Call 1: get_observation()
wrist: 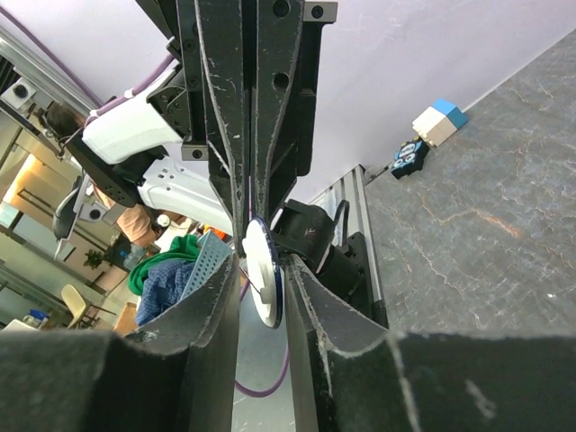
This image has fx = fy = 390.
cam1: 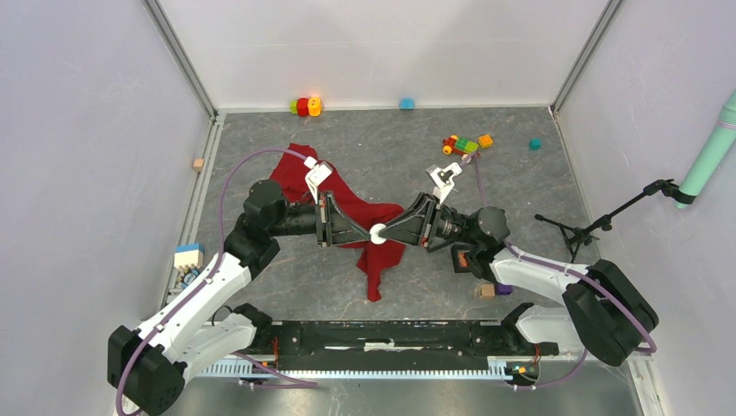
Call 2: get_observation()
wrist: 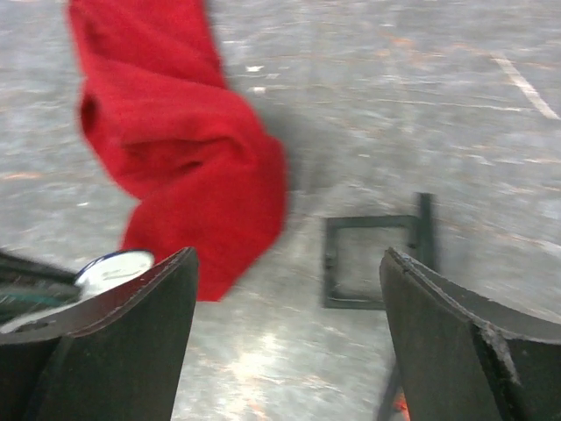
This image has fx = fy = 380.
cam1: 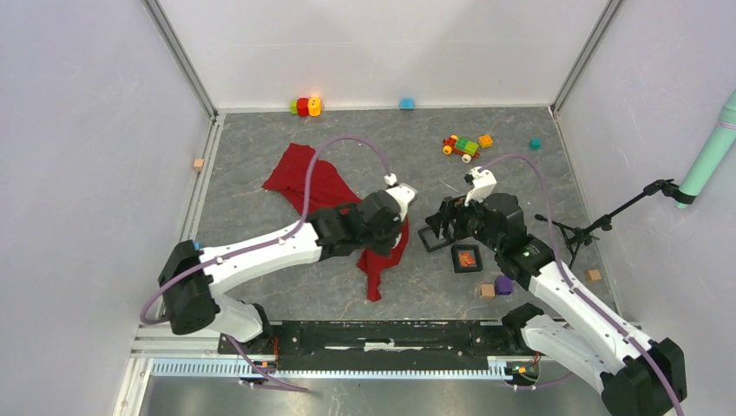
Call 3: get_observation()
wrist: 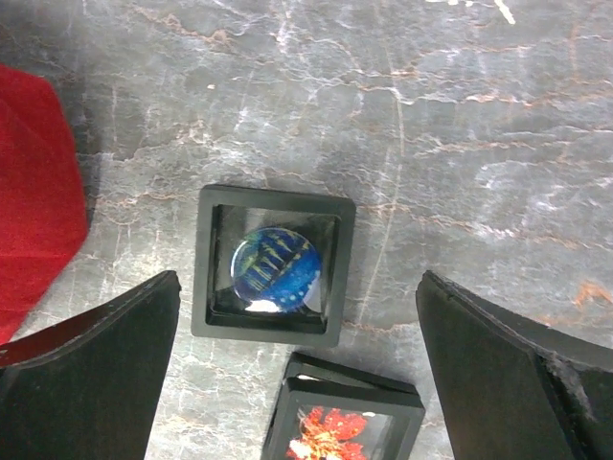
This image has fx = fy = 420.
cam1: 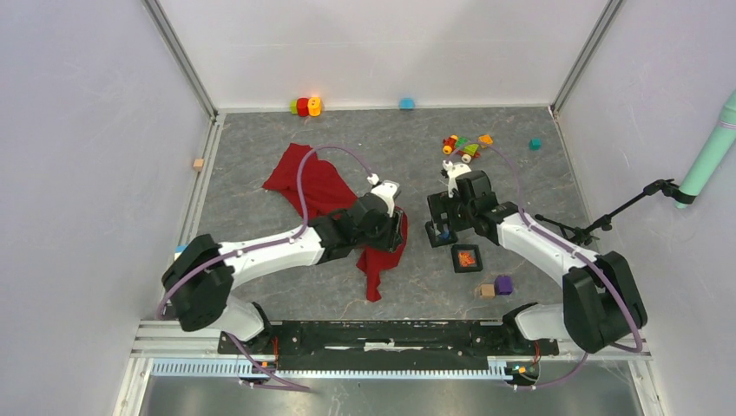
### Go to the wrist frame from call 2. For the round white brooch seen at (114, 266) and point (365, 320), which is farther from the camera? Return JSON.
{"result": "point (365, 320)"}

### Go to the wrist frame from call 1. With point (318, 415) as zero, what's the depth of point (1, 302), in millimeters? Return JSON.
{"result_mm": 4262}

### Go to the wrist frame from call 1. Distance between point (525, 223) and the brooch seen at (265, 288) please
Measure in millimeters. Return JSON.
{"result_mm": 376}

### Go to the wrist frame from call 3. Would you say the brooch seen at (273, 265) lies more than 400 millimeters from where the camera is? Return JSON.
{"result": false}

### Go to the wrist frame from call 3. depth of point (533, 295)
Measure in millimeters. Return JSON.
{"result_mm": 205}

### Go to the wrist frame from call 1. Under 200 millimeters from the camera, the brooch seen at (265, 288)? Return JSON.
{"result": true}

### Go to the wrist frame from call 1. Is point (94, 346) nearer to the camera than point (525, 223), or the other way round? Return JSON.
{"result": "point (94, 346)"}

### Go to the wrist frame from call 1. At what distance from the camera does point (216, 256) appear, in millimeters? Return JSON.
{"result_mm": 918}

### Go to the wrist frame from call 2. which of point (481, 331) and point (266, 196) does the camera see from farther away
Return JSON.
{"result": "point (266, 196)"}

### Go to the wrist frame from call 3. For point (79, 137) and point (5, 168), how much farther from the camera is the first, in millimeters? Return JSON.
{"result_mm": 62}

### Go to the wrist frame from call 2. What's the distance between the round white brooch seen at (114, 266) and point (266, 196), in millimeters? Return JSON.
{"result_mm": 112}

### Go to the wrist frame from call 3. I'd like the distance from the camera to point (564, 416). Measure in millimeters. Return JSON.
{"result_mm": 66}

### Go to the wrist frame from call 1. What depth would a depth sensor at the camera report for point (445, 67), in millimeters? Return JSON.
{"result_mm": 667}

